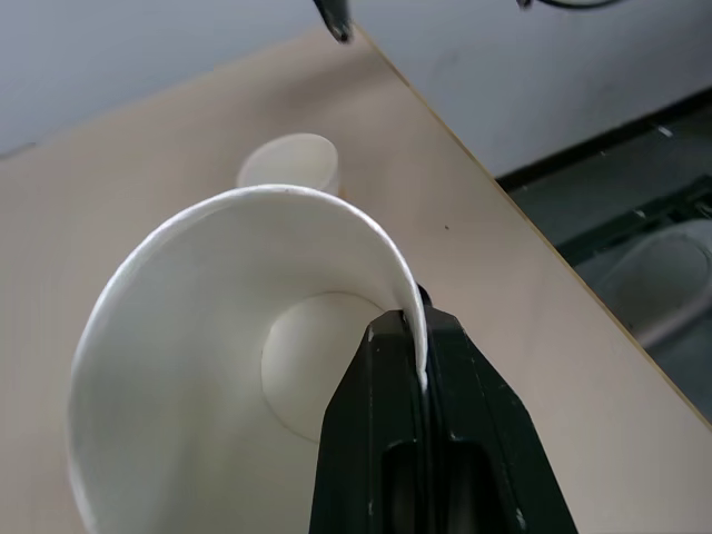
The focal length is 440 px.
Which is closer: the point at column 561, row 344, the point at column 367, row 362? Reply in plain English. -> The point at column 367, row 362.
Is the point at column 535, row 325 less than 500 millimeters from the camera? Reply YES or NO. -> YES
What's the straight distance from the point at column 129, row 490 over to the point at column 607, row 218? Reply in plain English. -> About 1058 millimeters.
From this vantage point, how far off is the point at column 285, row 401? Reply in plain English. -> About 142 millimeters from the camera.
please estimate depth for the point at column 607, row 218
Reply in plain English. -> About 945 millimeters.
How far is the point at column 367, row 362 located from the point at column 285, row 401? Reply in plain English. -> My estimate is 80 millimeters.
